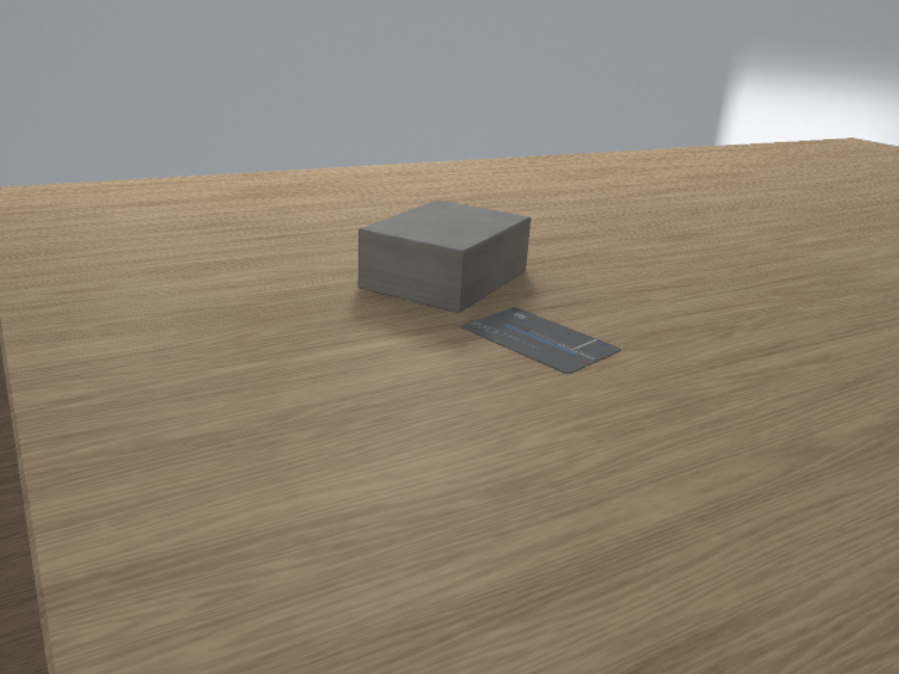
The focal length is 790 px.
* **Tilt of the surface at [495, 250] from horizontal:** 90°
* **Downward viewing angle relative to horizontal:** 23°
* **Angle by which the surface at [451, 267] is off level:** 90°
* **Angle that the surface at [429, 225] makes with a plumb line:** 90°
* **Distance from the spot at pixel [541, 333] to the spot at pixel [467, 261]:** 7 centimeters
